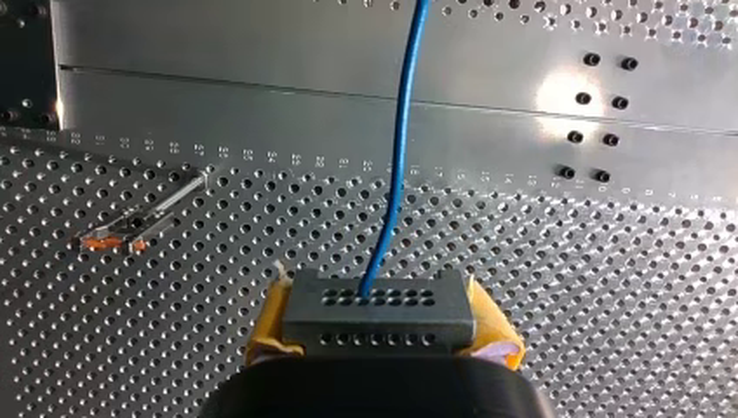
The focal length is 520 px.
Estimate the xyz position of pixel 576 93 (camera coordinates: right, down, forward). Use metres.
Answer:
(0.165, -0.105, 0.421)

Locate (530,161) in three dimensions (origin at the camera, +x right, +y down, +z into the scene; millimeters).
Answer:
(133, -52, 438)

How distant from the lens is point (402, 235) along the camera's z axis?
0.458 metres

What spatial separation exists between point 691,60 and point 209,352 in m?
0.480

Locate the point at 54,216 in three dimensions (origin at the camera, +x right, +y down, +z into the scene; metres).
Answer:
(-0.270, -0.006, 0.449)

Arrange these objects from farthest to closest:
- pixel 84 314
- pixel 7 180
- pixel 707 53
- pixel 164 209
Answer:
pixel 84 314 > pixel 7 180 > pixel 707 53 > pixel 164 209

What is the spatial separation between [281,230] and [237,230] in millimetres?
38

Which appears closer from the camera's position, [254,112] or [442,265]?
[254,112]

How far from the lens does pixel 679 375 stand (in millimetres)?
502

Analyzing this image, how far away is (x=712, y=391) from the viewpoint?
0.508 metres

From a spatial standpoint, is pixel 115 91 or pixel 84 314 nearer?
pixel 115 91

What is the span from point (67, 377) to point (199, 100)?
11.66 inches

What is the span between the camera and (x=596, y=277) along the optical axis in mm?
471

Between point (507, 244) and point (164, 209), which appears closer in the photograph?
point (164, 209)

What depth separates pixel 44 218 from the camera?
17.74 inches

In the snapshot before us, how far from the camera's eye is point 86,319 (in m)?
0.481

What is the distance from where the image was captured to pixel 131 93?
16.51 inches

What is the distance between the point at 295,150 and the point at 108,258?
0.639 ft

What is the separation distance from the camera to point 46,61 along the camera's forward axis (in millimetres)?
407

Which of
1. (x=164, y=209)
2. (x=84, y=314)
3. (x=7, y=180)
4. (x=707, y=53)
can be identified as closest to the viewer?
(x=164, y=209)

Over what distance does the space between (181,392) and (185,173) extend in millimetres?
215

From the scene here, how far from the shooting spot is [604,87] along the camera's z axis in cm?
42.0

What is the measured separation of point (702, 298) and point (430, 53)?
0.331 metres
